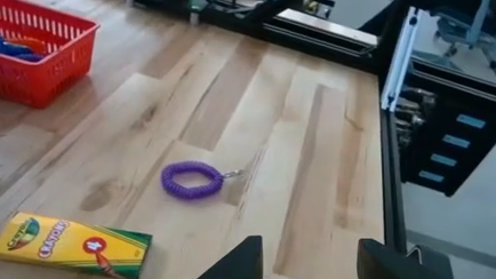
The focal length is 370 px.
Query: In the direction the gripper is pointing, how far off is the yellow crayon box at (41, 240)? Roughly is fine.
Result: Approximately 13 cm
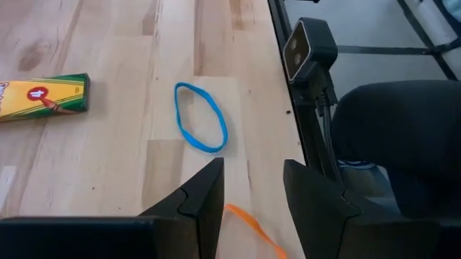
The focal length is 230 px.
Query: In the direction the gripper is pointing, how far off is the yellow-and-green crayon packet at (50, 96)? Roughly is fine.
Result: Approximately 9 cm
